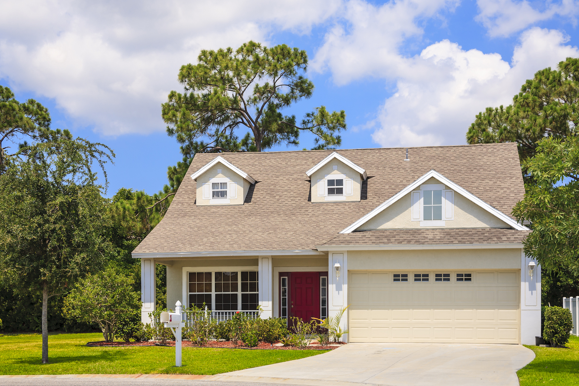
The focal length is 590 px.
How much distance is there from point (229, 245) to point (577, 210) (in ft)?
34.7

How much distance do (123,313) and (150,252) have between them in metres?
2.09

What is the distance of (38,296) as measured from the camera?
25.3m

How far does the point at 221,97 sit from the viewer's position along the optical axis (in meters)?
33.4

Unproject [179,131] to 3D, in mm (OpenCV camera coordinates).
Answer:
(-6327, -3512, 33543)

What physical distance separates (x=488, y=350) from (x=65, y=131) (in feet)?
92.9

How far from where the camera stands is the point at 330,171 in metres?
22.0

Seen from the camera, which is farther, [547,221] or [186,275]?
[186,275]

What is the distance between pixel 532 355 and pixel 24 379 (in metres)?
11.9

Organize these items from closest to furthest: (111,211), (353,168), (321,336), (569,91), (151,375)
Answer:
(151,375), (321,336), (353,168), (111,211), (569,91)

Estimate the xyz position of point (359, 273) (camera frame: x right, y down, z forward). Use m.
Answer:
(2.21, 2.55, 18.55)

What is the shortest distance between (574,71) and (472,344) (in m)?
21.7

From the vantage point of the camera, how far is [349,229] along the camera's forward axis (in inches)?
734

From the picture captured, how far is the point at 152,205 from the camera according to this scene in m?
28.6

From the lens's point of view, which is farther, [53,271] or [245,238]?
[245,238]

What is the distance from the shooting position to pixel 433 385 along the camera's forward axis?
10674mm

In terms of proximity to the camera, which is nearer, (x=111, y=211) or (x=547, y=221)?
(x=547, y=221)

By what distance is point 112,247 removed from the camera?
1513 cm

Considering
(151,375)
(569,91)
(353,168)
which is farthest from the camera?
(569,91)

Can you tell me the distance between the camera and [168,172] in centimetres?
3291

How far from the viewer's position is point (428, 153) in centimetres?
2355

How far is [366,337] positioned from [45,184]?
10.5 meters

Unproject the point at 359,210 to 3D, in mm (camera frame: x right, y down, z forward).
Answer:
(2495, 611, 21053)
